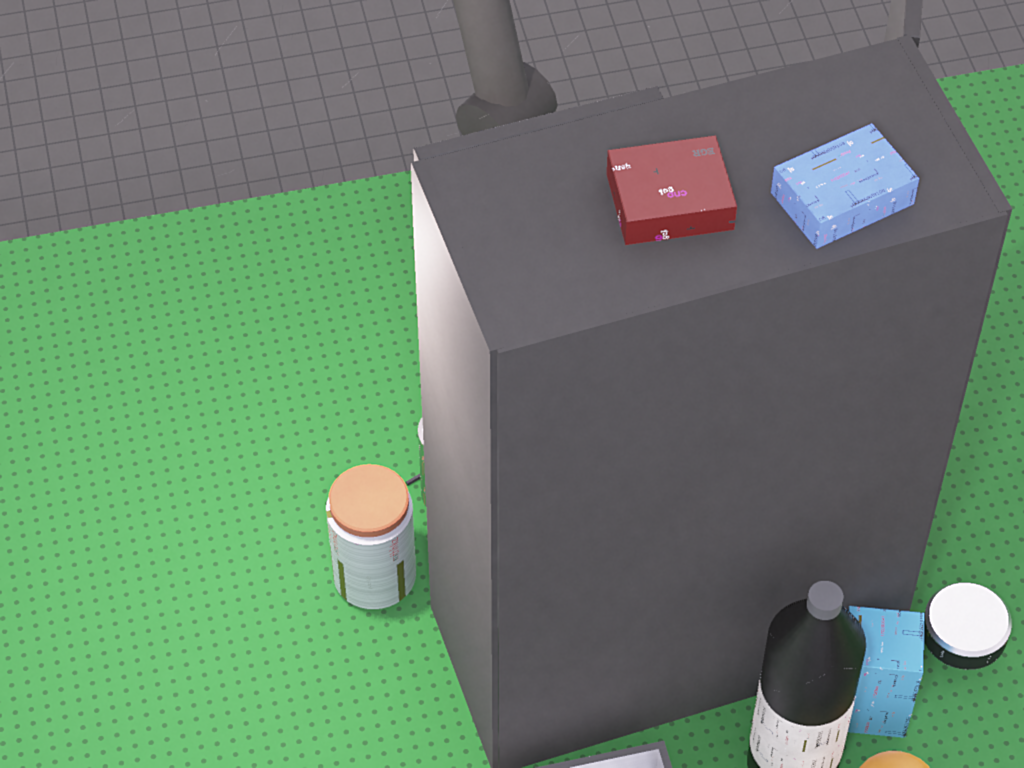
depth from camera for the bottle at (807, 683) Roughly 7.3 ft from the viewpoint.
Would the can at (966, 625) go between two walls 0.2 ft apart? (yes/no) no
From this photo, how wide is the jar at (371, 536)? Probably around 0.3 ft.
